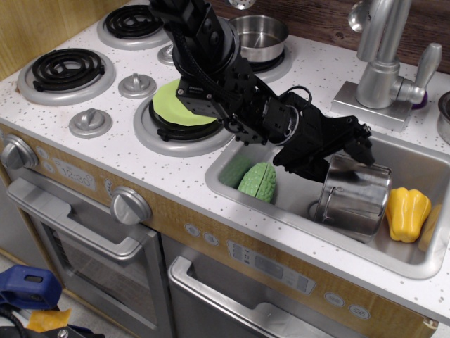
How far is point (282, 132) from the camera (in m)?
0.387
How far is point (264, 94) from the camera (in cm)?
39.1
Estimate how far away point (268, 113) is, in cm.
37.5
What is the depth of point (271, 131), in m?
0.381
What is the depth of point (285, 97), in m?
0.413
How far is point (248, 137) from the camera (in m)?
0.393
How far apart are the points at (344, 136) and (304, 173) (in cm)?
6.3
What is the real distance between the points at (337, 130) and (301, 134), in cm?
3.8
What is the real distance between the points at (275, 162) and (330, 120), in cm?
7.5
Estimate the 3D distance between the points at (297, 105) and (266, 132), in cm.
4.5
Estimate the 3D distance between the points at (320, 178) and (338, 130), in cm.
7.5
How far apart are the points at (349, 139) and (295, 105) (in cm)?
6.2
